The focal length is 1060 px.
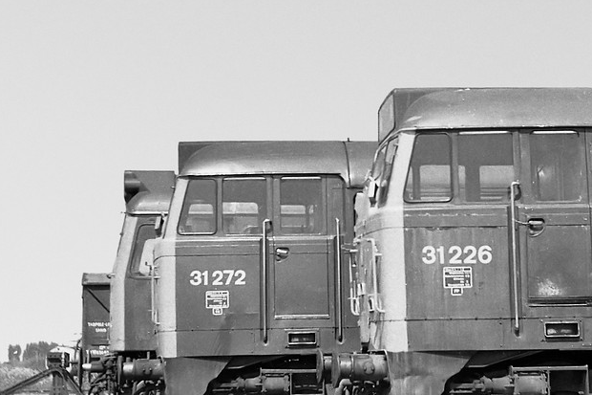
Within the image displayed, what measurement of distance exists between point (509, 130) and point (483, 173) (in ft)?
1.52

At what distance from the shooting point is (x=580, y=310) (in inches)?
376

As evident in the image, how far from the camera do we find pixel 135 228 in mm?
15149

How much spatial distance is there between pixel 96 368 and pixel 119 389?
1288 mm

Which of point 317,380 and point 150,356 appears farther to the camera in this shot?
point 150,356

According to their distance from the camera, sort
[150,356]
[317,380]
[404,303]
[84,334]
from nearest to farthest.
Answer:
1. [404,303]
2. [317,380]
3. [150,356]
4. [84,334]

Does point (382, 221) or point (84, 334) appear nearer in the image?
point (382, 221)

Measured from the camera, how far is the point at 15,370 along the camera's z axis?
43.8 meters

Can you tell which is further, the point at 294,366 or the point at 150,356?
the point at 150,356

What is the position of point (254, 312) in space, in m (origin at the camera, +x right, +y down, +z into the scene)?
(-0.48, 1.31, 12.13)

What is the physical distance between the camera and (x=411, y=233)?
31.5 feet

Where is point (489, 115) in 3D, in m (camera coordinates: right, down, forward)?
(1.79, -0.76, 9.76)

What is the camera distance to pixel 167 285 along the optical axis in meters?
12.3

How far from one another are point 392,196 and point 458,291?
3.48 feet

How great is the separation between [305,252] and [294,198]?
2.17 feet

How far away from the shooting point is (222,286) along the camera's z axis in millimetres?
12168

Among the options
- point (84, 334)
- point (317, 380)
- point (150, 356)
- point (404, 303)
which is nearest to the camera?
point (404, 303)

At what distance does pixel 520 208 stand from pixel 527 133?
27.9 inches

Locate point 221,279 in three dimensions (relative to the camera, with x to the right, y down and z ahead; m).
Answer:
(-0.86, 0.94, 12.17)

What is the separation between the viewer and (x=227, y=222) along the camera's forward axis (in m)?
12.3

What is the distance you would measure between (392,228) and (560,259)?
155cm

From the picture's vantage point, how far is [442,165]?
975cm

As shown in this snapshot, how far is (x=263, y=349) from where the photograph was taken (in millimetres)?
12082
